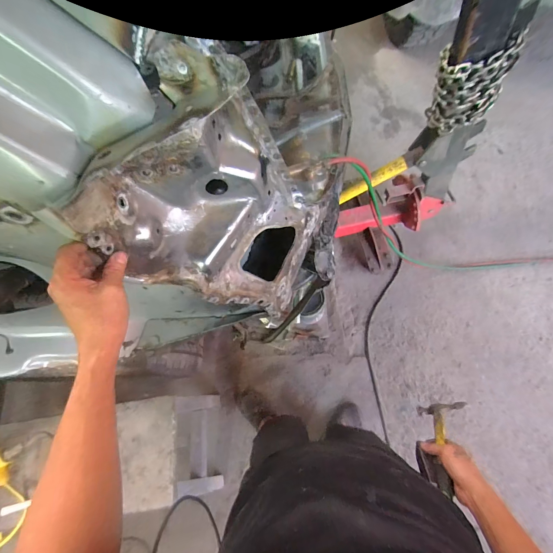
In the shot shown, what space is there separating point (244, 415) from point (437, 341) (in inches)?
37.07

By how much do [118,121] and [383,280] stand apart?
132.1 cm

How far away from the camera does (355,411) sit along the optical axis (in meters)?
1.218

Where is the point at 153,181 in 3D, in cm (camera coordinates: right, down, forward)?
(-16.7, -13.0, 38.8)

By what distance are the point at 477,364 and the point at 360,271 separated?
635 millimetres

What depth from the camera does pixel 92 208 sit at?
12.61 inches

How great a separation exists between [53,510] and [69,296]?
201 mm

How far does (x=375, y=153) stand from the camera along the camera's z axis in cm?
167.1

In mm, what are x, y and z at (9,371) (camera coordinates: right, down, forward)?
(-571, 203, 611)

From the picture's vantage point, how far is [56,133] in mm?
295

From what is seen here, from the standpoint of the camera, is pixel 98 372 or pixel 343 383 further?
pixel 343 383

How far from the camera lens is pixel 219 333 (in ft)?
4.763

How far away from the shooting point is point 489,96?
2.799 feet

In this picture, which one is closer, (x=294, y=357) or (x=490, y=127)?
(x=294, y=357)

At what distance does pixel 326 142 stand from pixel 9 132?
0.659 meters

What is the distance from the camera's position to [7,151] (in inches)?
10.74

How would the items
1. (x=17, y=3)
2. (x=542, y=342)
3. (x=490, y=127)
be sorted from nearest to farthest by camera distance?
(x=17, y=3) → (x=542, y=342) → (x=490, y=127)

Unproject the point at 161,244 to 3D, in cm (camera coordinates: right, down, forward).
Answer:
(-17.3, -4.8, 42.7)

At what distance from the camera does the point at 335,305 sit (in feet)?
4.634

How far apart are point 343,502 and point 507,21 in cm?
107.4

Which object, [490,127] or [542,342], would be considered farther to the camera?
[490,127]

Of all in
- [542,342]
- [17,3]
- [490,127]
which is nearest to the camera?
[17,3]

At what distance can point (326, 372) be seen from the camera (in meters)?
1.306
